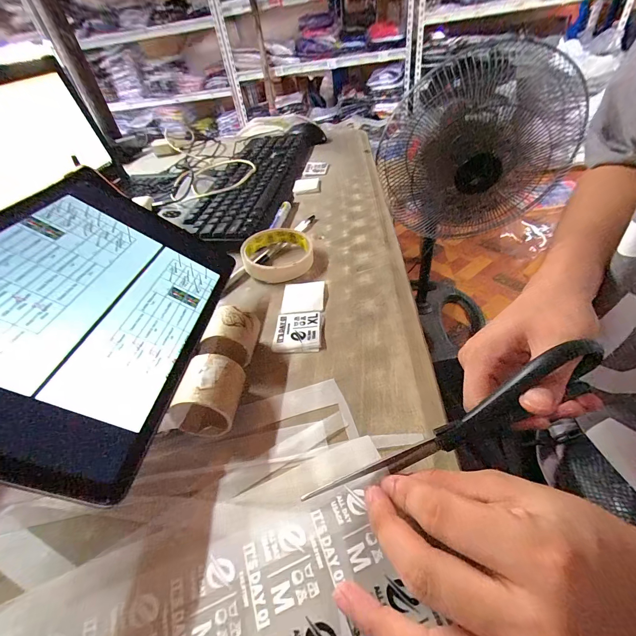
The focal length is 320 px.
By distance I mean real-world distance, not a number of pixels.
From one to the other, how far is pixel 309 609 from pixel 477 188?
0.87m

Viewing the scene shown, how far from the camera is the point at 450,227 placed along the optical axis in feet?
2.99

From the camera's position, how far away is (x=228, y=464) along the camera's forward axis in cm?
21.5

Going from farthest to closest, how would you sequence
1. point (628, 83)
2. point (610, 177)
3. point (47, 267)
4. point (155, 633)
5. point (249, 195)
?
point (249, 195) → point (610, 177) → point (628, 83) → point (47, 267) → point (155, 633)

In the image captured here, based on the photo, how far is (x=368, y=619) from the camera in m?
0.14

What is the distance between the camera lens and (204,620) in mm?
161

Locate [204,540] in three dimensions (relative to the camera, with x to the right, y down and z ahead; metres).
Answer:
(-0.065, 0.128, 0.185)

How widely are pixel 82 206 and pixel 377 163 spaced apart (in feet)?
2.38

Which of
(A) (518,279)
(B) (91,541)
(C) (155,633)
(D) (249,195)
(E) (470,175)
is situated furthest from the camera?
(A) (518,279)

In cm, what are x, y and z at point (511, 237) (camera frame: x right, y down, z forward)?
(101.2, -42.1, 168.2)

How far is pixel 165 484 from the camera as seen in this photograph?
211mm

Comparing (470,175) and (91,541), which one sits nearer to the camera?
(91,541)

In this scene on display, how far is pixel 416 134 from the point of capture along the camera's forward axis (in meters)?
0.82

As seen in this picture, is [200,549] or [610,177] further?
[610,177]

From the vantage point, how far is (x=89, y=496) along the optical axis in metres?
0.16

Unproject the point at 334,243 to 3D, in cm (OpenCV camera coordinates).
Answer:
(2.2, -9.9, 42.8)

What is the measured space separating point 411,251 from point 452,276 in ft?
1.07

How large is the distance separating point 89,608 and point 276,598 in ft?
0.33

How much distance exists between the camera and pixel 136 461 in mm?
183

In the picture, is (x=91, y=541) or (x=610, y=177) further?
(x=610, y=177)

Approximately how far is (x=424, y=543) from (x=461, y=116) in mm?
962

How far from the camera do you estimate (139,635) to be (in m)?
0.16

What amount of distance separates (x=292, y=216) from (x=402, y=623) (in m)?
0.48
